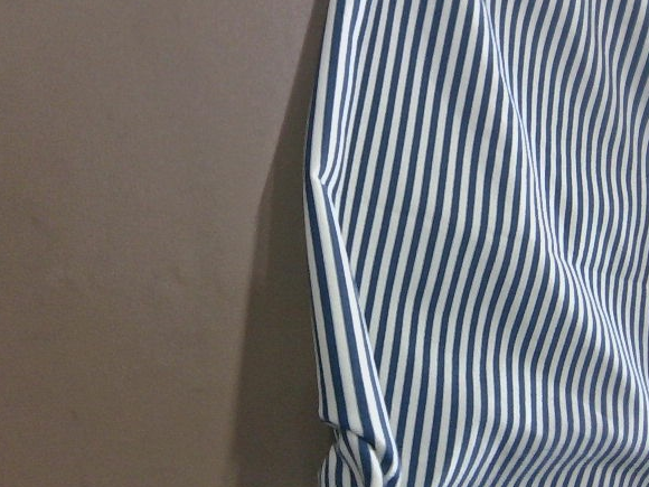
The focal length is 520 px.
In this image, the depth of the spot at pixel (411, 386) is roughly 192 mm.
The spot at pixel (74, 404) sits 158 mm from the camera.
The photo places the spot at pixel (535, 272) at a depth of 211 mm.
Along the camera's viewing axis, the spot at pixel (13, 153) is 156 mm out.
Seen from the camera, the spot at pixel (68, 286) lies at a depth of 159 mm.
